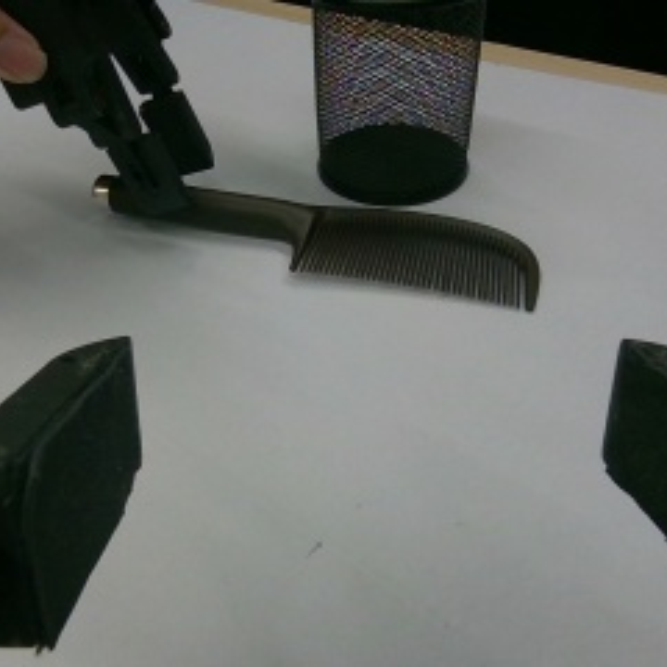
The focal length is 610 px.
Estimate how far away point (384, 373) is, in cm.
22.8
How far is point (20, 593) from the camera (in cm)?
6.4
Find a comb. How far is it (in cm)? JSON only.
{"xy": [407, 248], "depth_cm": 27.5}
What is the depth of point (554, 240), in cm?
28.3
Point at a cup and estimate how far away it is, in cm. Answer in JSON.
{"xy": [396, 45], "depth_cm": 25.5}
